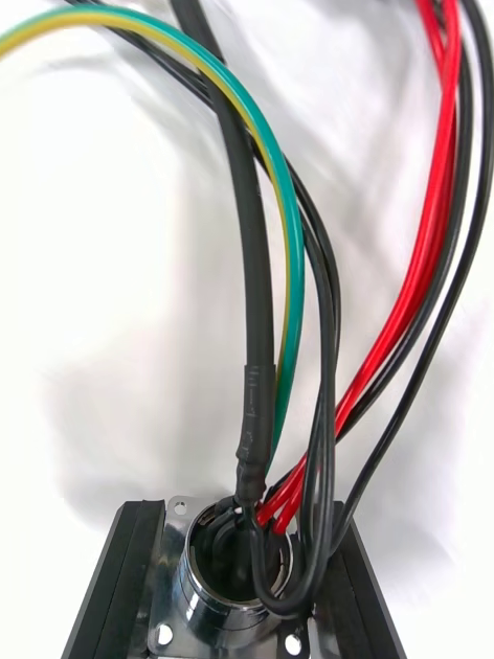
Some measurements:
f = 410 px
Seen from the camera, which is farther off, the point at [199, 38] or the point at [191, 458]?
The point at [191, 458] sits farther back.
How far is the point at [418, 291] from the point at [404, 434] in centimetres? Round it.
That's roughly 3cm.
So how far away from us is the point at [104, 513] in this picture in centimetres? Round it.
Roughly 11cm from the viewpoint.
